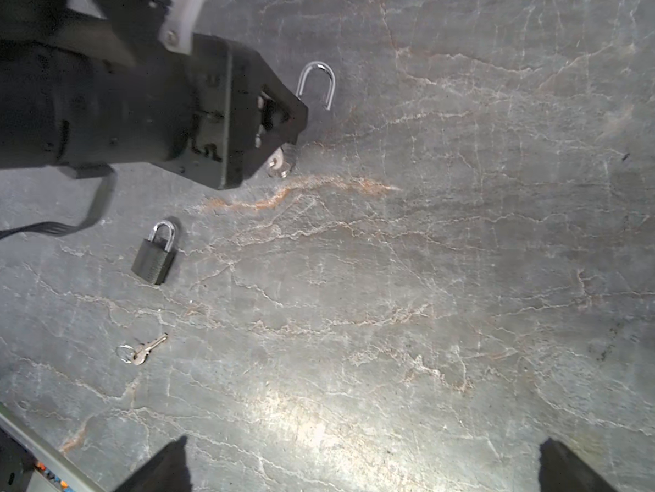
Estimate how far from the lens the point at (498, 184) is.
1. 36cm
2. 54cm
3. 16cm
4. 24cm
4

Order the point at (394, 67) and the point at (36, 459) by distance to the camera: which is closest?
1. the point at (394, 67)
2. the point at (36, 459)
1

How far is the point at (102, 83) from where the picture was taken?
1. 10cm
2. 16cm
2

